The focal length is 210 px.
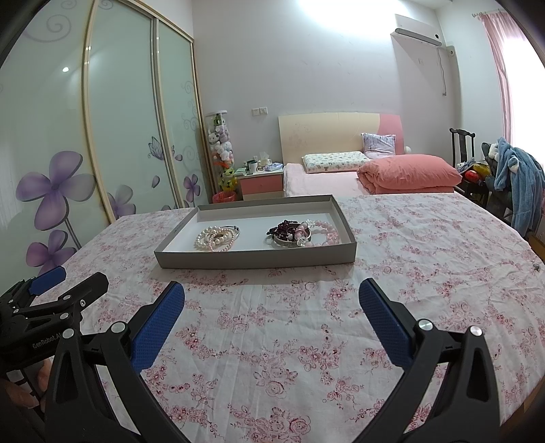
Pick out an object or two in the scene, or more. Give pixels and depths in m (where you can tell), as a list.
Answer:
- shallow grey tray [252,262]: 0.303 m
- silver bangle [216,237]

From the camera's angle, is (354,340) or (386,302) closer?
(386,302)

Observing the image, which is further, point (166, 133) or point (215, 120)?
point (215, 120)

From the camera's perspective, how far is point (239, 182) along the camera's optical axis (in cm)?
223.3

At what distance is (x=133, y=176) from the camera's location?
3.745 ft

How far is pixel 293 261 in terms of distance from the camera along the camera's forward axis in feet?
0.97

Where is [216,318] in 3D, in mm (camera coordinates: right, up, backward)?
(-67, -117, -229)

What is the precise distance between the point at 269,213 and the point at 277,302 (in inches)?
10.31

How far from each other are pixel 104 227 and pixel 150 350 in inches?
44.42

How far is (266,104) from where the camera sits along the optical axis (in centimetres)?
209.9

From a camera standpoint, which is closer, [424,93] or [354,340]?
[354,340]

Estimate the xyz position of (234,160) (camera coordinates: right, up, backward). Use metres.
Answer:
(-0.445, 0.714, -2.388)

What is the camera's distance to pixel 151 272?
322 millimetres

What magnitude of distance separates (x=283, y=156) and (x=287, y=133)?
0.895 feet

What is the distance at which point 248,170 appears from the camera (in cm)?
226.8

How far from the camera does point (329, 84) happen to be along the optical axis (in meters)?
1.95

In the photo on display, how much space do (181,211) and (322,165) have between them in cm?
156.4

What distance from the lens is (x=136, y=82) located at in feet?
3.38
